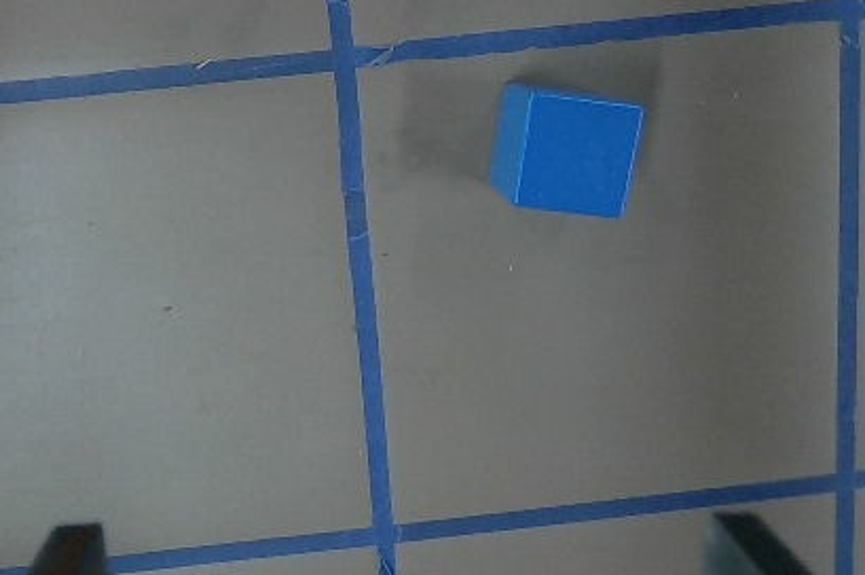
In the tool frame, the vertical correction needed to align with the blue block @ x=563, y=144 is 4.7 centimetres up.
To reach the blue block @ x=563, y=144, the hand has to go right.
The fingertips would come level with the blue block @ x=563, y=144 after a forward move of 25.9 centimetres.
